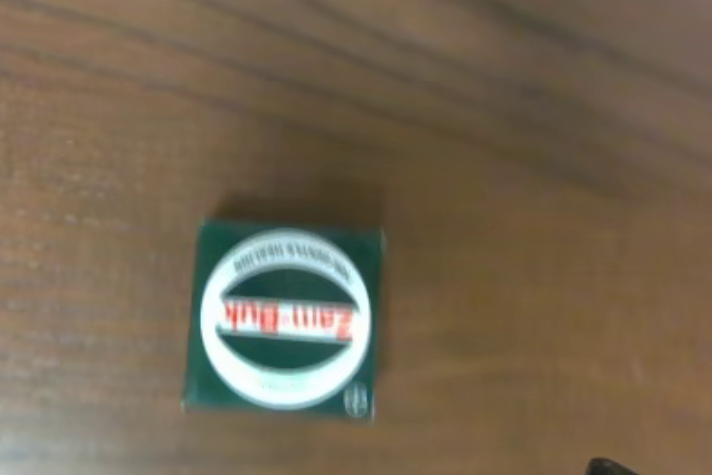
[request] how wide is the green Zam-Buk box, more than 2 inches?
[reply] yes
